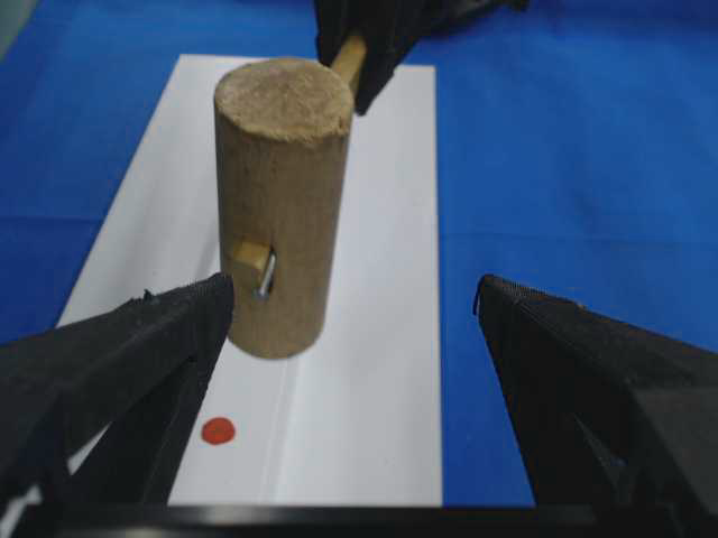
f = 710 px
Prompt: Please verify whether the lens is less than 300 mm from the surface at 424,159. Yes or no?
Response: no

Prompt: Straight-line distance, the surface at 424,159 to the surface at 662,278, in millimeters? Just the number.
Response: 187

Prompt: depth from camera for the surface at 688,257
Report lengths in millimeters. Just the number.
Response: 470

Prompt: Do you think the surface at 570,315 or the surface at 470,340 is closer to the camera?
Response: surface at 570,315

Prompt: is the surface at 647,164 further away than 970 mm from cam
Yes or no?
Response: no

